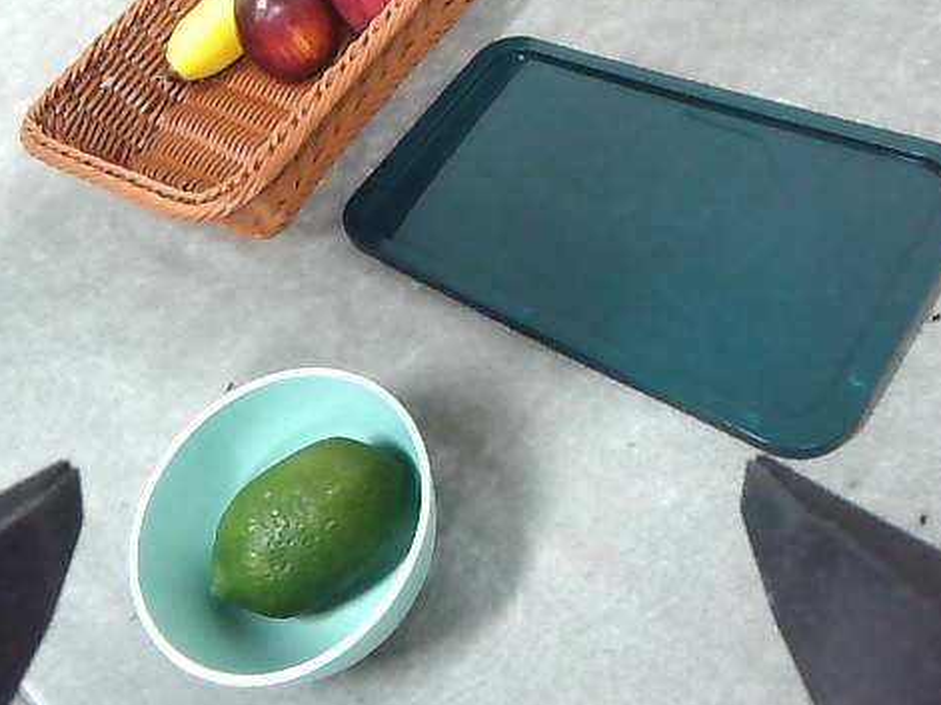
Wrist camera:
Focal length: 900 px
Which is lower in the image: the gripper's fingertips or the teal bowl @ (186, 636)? the teal bowl @ (186, 636)
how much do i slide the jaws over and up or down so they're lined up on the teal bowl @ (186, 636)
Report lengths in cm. left by 8.2 cm, down by 17.0 cm
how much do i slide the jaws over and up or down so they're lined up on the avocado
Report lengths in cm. left by 3.5 cm, down by 13.8 cm
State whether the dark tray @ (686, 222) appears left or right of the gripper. right
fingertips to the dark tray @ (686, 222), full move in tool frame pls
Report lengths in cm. right by 12.7 cm, down by 5.8 cm, forward by 29.2 cm
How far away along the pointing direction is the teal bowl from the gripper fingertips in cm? about 15.3 cm
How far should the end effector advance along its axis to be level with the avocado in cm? about 17.6 cm
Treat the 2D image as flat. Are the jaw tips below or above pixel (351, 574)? above
